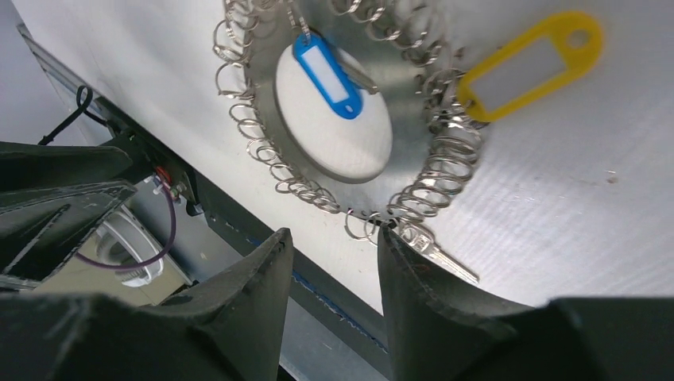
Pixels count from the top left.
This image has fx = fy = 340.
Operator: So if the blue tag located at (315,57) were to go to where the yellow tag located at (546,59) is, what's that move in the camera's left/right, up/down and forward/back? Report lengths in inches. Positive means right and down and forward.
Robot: (3.2, 0.9, -2.3)
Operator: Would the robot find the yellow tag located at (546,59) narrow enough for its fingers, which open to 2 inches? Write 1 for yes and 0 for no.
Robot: 1
